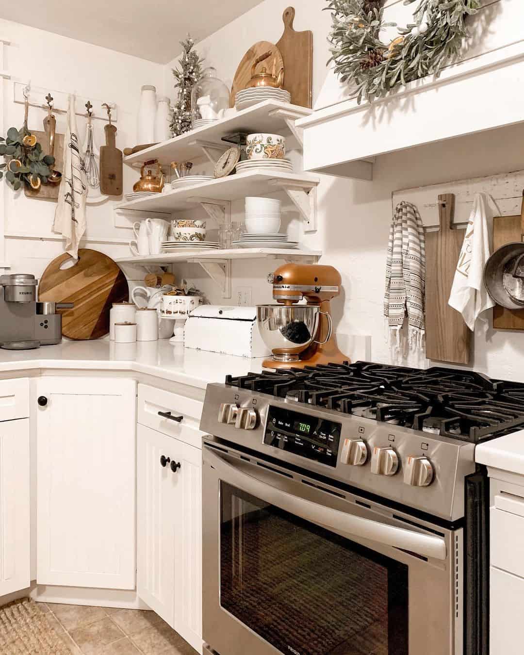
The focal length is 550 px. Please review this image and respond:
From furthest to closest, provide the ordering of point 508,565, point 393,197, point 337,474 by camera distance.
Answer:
point 393,197 → point 337,474 → point 508,565

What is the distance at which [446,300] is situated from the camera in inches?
63.2

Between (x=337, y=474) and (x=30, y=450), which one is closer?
(x=337, y=474)

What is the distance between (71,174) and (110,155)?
0.96 feet

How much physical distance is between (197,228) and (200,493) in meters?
1.18

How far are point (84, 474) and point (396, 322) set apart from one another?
1.28 m

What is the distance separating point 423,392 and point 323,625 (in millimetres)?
556

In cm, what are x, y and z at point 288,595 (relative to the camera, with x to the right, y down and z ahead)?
(6, 62, 126)

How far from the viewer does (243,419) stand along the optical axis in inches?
52.1

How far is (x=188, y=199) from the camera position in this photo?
98.0 inches

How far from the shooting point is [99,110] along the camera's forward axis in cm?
289

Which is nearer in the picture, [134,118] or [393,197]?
[393,197]

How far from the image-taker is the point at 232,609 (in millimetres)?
1431

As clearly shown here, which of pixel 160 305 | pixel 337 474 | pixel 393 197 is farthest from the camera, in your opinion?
pixel 160 305

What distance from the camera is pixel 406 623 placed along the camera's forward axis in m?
0.99

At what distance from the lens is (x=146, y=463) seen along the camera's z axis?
6.43 feet

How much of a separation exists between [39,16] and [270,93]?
4.46 ft

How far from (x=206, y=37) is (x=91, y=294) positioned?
1411 millimetres

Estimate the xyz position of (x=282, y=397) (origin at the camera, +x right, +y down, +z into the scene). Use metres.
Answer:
(0.05, 0.17, 1.32)

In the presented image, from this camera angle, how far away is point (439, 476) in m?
0.92

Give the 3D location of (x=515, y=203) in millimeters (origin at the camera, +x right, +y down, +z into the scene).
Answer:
(680, -332, 1464)

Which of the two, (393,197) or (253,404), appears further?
(393,197)

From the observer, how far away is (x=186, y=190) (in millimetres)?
2322
